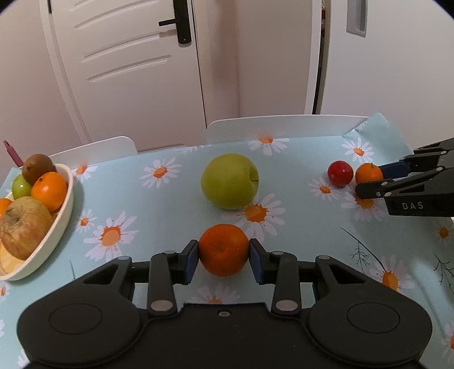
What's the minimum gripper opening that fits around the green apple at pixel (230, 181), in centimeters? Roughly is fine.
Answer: It's about 5 cm across.
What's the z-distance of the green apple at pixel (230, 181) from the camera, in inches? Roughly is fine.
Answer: The camera is 7 in from the green apple at pixel (230, 181).
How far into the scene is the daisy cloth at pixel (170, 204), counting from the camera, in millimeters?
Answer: Its depth is about 224 mm.
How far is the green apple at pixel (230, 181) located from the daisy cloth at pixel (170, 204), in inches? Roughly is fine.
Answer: They're about 3 in apart.
